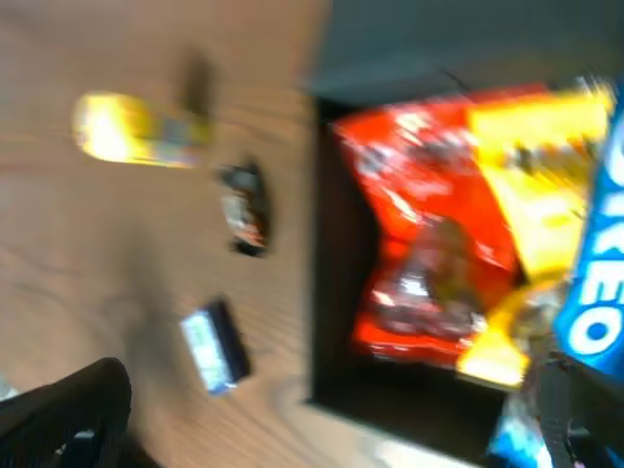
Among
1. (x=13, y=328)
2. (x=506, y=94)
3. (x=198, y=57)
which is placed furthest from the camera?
(x=13, y=328)

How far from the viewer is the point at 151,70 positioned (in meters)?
0.466

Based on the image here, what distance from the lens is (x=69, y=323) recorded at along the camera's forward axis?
0.626 meters

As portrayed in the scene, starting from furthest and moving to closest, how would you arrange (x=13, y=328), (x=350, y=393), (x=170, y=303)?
(x=13, y=328) → (x=170, y=303) → (x=350, y=393)

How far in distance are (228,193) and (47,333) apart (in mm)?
510

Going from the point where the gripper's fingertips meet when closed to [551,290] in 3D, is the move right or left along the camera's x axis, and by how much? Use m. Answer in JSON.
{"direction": "right", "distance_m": 0.110}

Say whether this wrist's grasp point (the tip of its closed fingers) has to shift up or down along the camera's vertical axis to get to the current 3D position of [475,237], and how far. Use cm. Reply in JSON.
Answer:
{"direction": "up", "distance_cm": 3.3}

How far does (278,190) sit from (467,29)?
20.7 centimetres

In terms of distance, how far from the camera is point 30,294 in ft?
2.348

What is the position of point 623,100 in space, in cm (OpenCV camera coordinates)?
(11.9, -5.1, 15.4)

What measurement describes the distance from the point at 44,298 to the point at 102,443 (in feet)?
2.299

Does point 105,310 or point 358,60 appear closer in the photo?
point 358,60

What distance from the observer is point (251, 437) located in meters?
0.392

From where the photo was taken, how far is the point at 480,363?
0.698 ft

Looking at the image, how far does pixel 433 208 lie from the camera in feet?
0.755

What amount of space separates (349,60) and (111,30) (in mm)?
427

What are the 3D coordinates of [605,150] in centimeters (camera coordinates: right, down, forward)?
(11.3, -3.2, 15.6)

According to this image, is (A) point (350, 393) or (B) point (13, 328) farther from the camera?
(B) point (13, 328)

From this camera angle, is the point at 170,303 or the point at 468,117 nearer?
the point at 468,117

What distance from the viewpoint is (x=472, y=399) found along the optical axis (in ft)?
0.756

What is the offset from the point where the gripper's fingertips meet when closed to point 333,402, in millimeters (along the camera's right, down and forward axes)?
(9, 62, 146)

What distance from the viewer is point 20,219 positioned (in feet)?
2.396

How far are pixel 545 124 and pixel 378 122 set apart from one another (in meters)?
0.087

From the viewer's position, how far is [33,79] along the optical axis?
67.3 cm

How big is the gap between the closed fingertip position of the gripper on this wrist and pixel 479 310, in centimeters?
15.3

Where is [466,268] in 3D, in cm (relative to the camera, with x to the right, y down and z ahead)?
(8.4, 1.9, 22.8)

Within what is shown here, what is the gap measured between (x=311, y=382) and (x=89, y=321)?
1.505 ft
